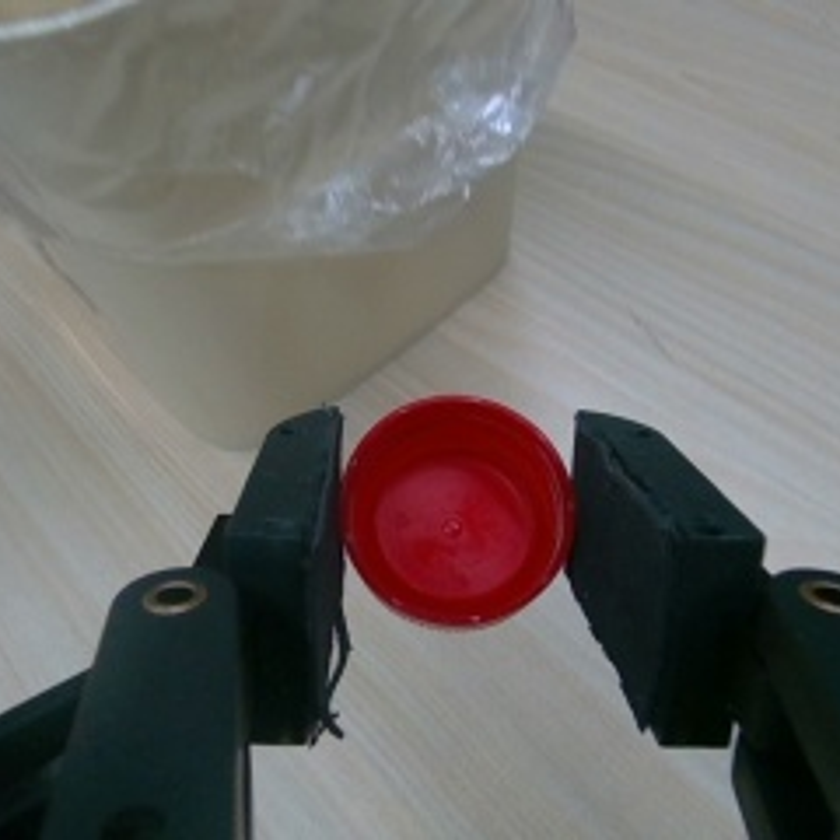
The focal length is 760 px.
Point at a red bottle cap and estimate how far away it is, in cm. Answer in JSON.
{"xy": [456, 509], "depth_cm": 9.7}
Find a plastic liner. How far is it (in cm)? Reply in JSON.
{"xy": [351, 145], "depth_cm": 17.7}
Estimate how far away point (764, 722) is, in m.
0.069
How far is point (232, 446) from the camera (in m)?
0.245
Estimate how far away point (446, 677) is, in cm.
20.0
